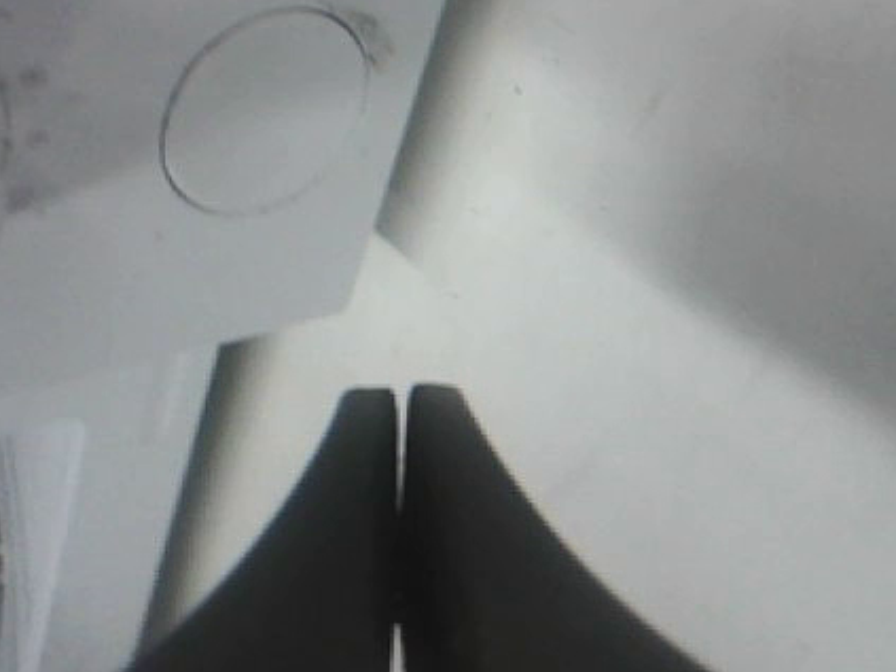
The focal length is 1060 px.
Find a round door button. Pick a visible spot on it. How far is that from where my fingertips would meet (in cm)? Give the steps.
Where the fingertips would meet: at (391, 466), depth ≈ 12.0 cm
Round door button: at (270, 102), depth ≈ 15.2 cm
Forward = object depth − fingertip depth = 15.2 − 12.0 = 3.2 cm
Right of the fingertips ≈ -1.8 cm
Down from the fingertips ≈ -4.4 cm
Distance = √(forward² + right² + down²) = √(3.2² + (-1.8)² + (-4.4)²) = 5.7 cm
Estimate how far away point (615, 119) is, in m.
0.16
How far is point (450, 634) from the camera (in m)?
0.08
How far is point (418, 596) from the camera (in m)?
0.10
